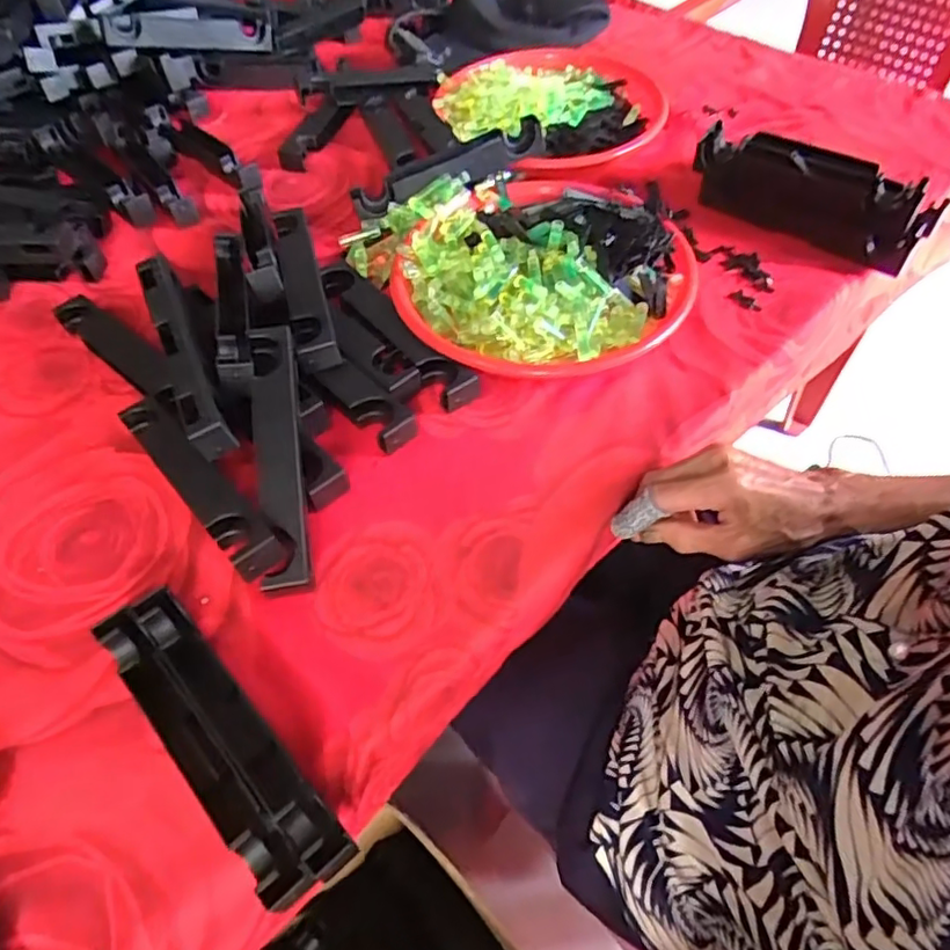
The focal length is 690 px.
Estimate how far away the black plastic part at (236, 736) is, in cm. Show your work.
Endpoints: (138, 600), (314, 883)
Physical size ~ 19.1 cm
Apparent size = sqrt((314 - 138)**2 + (883 - 600)**2) = 333 px
Depth = focal length * physical size / apparent size = 690 * 19.1 / 333 = 39.6 cm
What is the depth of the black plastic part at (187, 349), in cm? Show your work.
Endpoints: (147, 259), (218, 459)
Physical size ~ 15.8 cm
Apparent size = sqrt((218 - 147)**2 + (459 - 259)**2) = 212 px
Depth = focal length * physical size / apparent size = 690 * 15.8 / 212 = 51.4 cm
